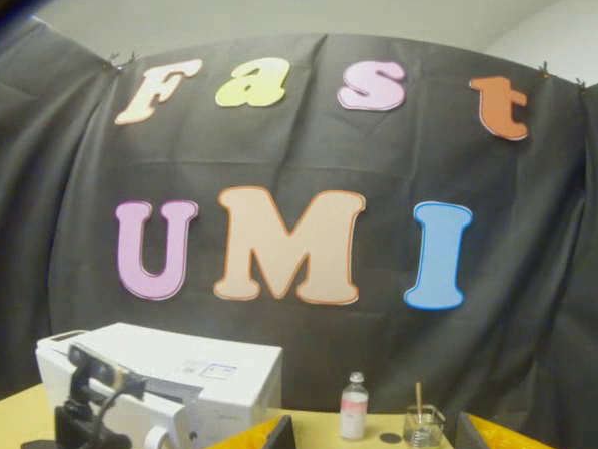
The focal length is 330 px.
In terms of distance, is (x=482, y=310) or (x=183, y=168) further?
(x=183, y=168)

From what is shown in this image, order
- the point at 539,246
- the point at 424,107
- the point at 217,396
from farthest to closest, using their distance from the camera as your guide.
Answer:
1. the point at 424,107
2. the point at 539,246
3. the point at 217,396

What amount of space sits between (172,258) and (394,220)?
58.4 cm

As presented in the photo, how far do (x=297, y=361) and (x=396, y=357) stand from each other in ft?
0.83

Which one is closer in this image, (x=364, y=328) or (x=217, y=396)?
(x=217, y=396)

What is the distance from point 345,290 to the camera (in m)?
0.75

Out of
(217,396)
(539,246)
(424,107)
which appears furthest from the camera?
(424,107)

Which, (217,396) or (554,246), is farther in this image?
(554,246)

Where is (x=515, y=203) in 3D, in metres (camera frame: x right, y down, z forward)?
(0.575, -0.091, 0.727)

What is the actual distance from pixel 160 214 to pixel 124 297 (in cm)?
27.9

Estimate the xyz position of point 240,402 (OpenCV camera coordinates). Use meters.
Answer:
(-0.089, 0.249, 0.348)

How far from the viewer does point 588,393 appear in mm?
422

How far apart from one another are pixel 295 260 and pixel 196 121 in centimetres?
55.2

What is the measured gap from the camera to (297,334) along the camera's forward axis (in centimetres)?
74.3

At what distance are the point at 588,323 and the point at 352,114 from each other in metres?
0.90

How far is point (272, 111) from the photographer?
0.86 metres

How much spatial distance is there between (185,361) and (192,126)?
711 mm

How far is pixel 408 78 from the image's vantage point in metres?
0.83

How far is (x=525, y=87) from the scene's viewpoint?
0.78 m

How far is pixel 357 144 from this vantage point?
80.8 centimetres

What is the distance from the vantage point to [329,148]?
81.4cm

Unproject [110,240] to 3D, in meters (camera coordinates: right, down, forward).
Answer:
(-0.561, 0.017, 0.825)

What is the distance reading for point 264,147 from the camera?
833mm
